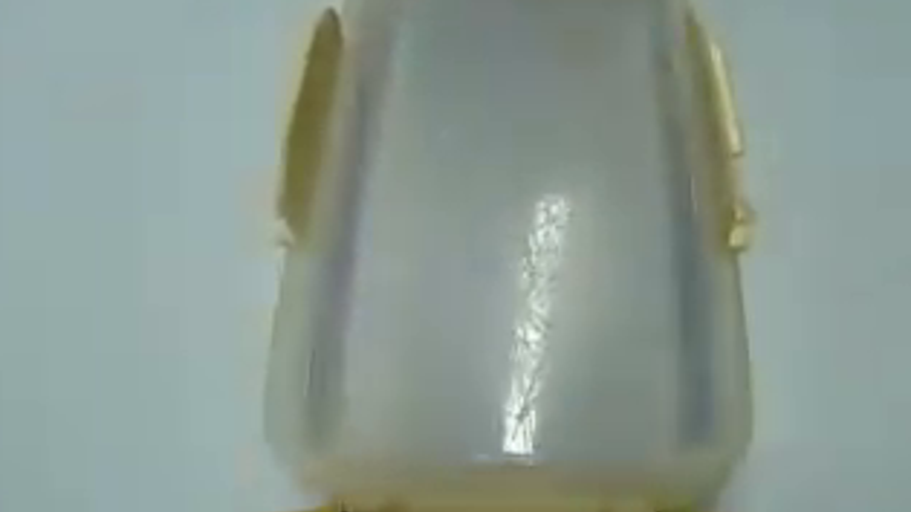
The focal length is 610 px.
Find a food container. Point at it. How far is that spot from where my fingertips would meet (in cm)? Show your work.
Where the fingertips would meet: at (489, 469), depth ≈ 12.4 cm
Food container: at (507, 363), depth ≈ 13.9 cm
Ahead = object depth − fingertip depth = 13.9 − 12.4 = 1.5 cm
Right of the fingertips ≈ 0.4 cm
Down from the fingertips ≈ -2.1 cm
Total distance = √(ahead² + right² + down²) = √(1.5² + 0.4² + (-2.1)²) = 2.6 cm
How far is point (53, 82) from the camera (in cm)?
20.5
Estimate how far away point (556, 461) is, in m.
0.129
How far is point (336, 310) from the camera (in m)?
0.145
